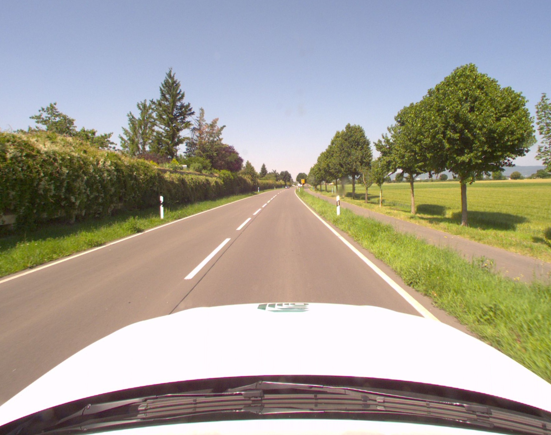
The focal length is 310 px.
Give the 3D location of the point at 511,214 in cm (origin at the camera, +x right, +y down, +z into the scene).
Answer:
(1521, -25, 2020)

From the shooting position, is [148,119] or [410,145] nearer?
[410,145]

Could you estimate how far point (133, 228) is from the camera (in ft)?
36.5

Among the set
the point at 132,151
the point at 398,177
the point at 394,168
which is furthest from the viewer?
the point at 132,151

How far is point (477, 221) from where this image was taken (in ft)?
66.8

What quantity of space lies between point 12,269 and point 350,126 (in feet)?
147

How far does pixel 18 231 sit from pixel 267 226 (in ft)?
25.0

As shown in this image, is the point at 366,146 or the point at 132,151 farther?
the point at 366,146

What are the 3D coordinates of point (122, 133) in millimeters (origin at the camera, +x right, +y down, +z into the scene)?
(-19786, -10803, 39985)

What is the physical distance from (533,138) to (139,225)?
17616 millimetres

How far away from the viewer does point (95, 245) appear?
8.79m

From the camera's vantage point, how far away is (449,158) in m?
15.2

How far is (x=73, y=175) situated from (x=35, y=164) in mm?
1870

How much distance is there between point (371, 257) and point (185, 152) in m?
40.2

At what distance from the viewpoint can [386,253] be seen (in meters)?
6.57

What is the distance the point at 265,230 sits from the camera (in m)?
10.9

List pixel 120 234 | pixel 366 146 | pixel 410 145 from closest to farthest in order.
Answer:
pixel 120 234
pixel 410 145
pixel 366 146

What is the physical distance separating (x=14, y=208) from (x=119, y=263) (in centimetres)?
489

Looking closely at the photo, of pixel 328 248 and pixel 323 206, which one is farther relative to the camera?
pixel 323 206

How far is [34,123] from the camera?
2310 centimetres

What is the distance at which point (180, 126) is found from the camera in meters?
41.0

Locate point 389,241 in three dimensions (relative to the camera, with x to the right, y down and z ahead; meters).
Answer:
(2.70, 0.56, 7.54)

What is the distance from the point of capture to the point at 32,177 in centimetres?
915
